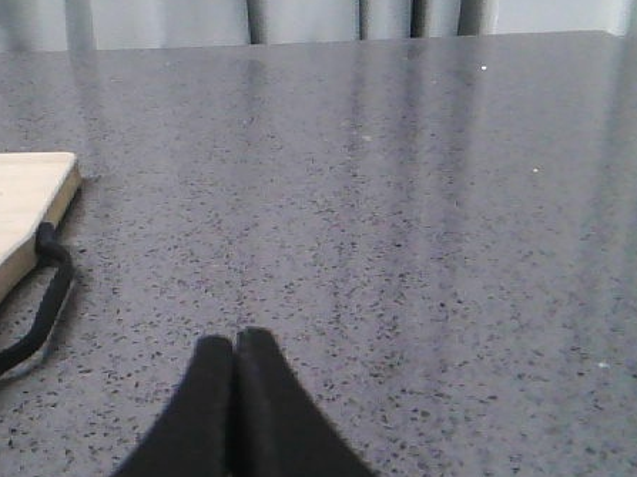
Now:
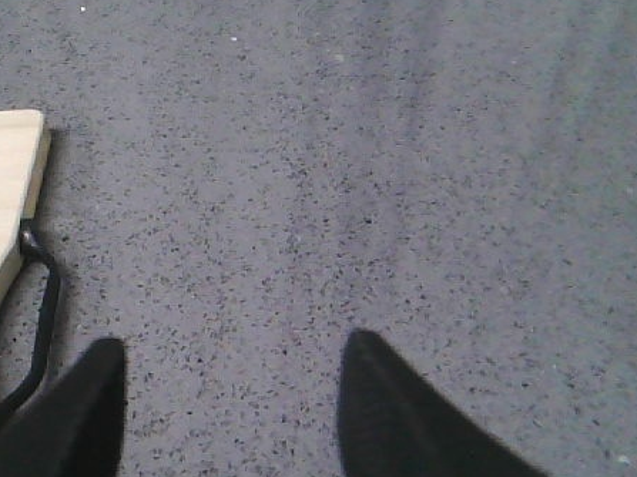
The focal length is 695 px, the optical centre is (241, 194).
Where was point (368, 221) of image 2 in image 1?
[398, 245]
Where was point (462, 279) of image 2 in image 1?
[501, 289]
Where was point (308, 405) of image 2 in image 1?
[332, 382]
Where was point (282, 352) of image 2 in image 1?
[305, 340]
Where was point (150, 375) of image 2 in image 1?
[158, 353]
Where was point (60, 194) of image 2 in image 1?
[83, 220]
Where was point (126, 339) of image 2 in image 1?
[135, 325]
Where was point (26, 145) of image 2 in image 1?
[55, 173]
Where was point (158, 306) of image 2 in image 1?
[173, 301]
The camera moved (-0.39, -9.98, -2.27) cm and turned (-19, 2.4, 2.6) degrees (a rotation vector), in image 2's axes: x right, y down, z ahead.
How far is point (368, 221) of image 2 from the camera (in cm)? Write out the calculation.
Same point in image 1: (398, 245)
Lens distortion: small
With the camera's turn undone = (398, 245) rotated by (19, -2.4, -2.6) degrees = (369, 4)
Parallax in y = 4 - 221 = -217 px
Pixels from centre = 4 - 194 = -190 px
Depth = (focal length * move down - pixels from centre * move ahead) / parallax = (695 * (-9.98) - (-190) * (-2.27)) / (-217) = (-6936.1 - 431.3) / (-217) = -7367.4 / (-217) = 34.0 cm
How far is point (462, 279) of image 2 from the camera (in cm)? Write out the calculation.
Same point in image 1: (501, 289)
Lens distortion: small
With the camera's turn undone = (501, 289) rotated by (19, -2.4, -2.6) degrees = (470, 45)
Parallax in y = 45 - 279 = -234 px
Pixels from centre = 45 - 194 = -149 px
Depth = (focal length * move down - pixels from centre * move ahead) / parallax = (695 * (-9.98) - (-149) * (-2.27)) / (-234) = (-6936.1 - 338.23) / (-234) = -7274.33 / (-234) = 31.1 cm
